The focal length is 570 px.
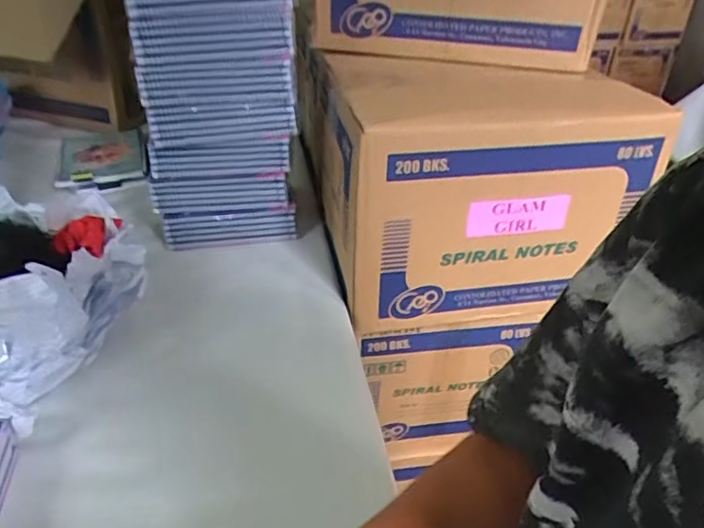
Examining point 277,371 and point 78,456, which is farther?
point 277,371

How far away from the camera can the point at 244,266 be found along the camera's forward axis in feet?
2.78

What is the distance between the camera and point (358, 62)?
2.729 feet

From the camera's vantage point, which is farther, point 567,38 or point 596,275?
point 567,38

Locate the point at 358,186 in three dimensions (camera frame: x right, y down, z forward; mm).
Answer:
(7, -89, 654)

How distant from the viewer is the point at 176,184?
0.83 metres

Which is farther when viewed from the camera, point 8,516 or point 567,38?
point 567,38

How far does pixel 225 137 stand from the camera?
0.81 m

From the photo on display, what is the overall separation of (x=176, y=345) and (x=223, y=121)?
12.40 inches

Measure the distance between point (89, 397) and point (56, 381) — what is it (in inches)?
1.53

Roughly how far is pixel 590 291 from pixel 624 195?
531 millimetres

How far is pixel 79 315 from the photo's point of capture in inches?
24.45

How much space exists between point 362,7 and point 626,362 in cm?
72.5

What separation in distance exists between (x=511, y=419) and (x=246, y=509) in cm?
30.0

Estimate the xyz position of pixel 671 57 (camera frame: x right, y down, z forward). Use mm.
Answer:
(1319, -854, 2345)

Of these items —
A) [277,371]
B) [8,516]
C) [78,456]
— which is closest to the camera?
[8,516]

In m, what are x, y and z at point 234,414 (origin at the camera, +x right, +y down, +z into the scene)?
(-0.129, 0.165, 0.620)

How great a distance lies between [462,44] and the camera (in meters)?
0.82

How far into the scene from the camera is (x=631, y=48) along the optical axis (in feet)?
7.51

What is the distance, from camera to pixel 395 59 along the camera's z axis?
842mm

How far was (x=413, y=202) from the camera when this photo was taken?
2.221ft

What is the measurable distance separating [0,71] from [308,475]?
3.832 ft

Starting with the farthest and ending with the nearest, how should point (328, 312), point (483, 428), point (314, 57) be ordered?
point (314, 57), point (328, 312), point (483, 428)
